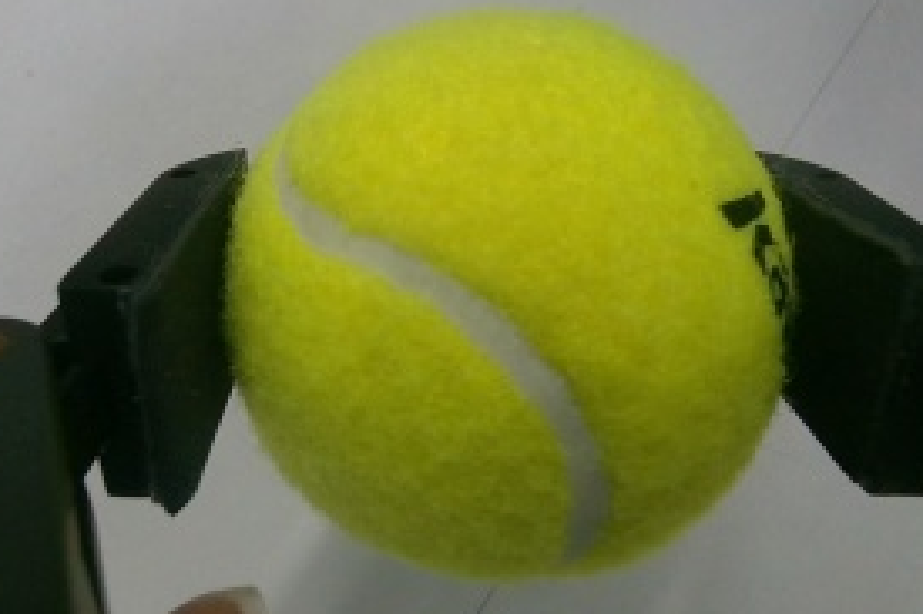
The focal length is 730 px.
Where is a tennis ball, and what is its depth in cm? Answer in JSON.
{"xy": [511, 256], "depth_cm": 7.2}
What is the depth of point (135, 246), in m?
0.082
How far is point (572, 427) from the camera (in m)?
0.075
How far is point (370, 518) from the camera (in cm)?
8.5
